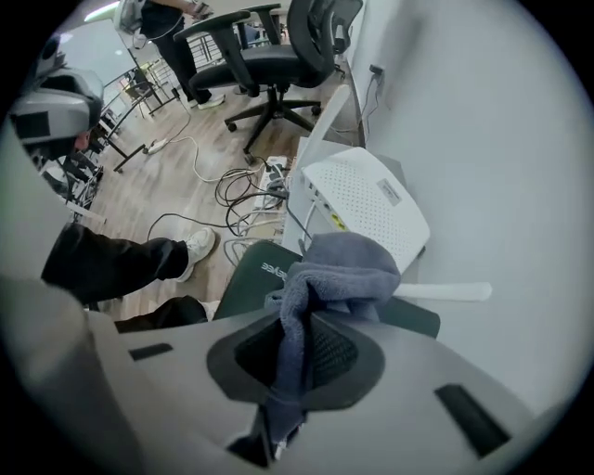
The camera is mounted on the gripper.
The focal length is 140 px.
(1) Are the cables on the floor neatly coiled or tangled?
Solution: Tangled
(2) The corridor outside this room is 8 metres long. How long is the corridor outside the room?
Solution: The corridor is 8 metres long.
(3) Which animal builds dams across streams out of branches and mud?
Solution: Beavers build dams out of branches and mud.
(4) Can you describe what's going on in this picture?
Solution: A gripper is holding a soft grey-blue cloth close to a white router beside a pale wall. Behind it are a black office chair, a jumble of cables on a wood-look floor, and people in dark trousers. Tables stand further back in the room.
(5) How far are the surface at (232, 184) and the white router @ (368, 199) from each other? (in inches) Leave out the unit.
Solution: 26.9
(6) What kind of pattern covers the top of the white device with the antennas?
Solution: Rows of small dots
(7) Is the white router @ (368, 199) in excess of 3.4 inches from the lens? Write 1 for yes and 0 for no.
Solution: 1
